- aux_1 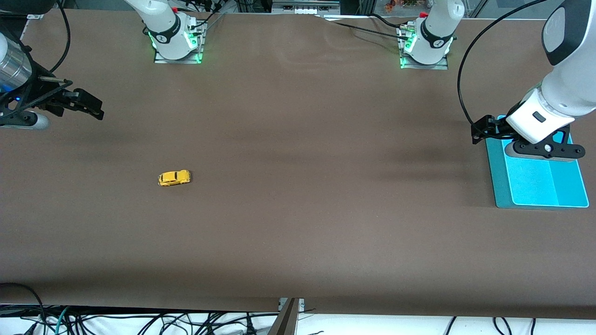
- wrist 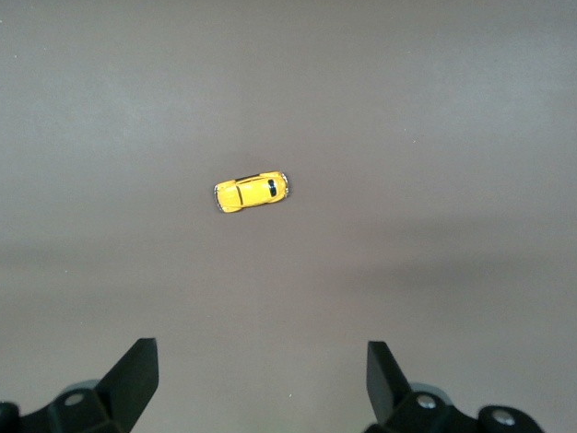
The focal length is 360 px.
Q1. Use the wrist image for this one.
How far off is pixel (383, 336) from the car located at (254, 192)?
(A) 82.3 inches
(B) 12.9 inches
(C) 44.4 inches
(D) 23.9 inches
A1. B

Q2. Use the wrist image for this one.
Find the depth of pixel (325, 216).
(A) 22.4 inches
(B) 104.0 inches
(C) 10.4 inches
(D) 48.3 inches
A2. A

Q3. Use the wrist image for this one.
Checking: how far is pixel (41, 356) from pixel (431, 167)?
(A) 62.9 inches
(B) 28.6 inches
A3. B

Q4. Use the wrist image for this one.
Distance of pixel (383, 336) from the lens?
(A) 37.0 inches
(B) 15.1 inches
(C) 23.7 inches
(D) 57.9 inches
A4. C

